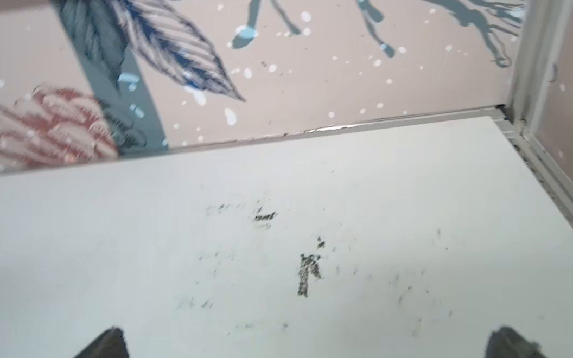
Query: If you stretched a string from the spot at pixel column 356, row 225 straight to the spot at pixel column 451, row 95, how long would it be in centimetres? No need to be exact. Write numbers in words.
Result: twenty-eight centimetres
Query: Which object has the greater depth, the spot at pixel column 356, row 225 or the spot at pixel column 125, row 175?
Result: the spot at pixel column 125, row 175
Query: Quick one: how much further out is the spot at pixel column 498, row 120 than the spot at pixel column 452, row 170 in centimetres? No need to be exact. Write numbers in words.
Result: seven centimetres
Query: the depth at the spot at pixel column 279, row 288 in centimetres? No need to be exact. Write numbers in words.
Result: thirty-nine centimetres
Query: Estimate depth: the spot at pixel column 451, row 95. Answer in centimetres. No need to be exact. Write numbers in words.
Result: fifty-five centimetres
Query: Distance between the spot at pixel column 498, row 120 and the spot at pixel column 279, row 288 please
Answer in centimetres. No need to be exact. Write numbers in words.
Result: forty-one centimetres
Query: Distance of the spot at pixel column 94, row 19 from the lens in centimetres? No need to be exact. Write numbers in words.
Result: fifty centimetres
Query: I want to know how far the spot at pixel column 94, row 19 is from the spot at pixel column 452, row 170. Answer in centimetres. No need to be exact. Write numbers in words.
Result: fifty-two centimetres
